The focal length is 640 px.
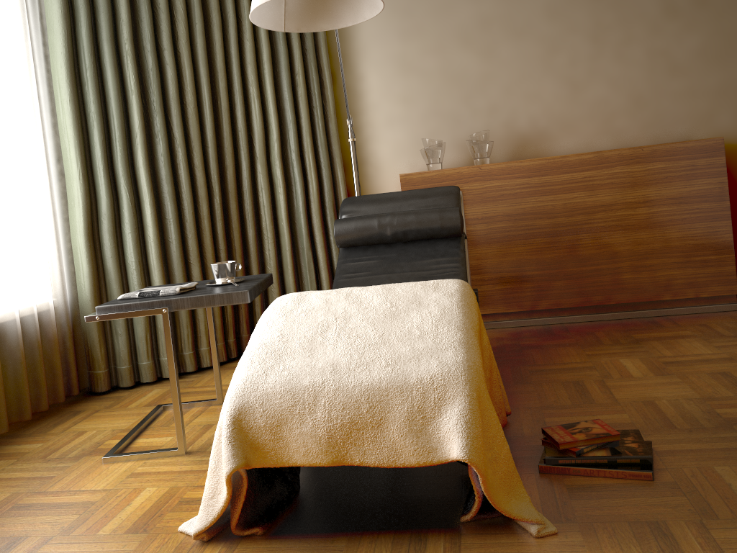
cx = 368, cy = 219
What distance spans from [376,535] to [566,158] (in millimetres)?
2402

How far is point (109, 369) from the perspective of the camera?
119 inches

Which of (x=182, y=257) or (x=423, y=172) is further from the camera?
(x=423, y=172)

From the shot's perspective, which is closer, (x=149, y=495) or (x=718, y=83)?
(x=149, y=495)

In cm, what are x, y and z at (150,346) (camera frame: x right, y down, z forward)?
(-105, 61, 306)

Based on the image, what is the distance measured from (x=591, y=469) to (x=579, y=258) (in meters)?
1.88

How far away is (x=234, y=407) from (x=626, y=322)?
2.43m

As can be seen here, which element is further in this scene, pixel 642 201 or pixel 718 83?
pixel 718 83

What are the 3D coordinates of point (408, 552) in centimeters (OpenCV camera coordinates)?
(9, 72, 138)

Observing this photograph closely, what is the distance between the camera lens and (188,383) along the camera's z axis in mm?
3024

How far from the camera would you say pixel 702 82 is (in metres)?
3.65

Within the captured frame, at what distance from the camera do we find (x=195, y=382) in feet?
9.92

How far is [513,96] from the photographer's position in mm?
3823

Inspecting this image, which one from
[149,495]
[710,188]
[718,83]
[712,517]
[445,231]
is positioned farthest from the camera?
[718,83]

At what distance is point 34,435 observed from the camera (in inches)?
98.0

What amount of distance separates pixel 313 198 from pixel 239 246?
0.51 m

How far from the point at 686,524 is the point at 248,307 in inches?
102

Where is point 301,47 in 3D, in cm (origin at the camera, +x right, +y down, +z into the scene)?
(-39, -100, 373)

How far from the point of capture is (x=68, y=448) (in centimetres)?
229

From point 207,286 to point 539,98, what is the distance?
2.38m

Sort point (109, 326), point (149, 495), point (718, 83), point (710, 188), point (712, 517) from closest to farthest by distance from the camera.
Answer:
point (712, 517) → point (149, 495) → point (109, 326) → point (710, 188) → point (718, 83)

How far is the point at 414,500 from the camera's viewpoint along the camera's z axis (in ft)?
5.30

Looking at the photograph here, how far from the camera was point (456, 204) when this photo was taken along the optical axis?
9.43ft
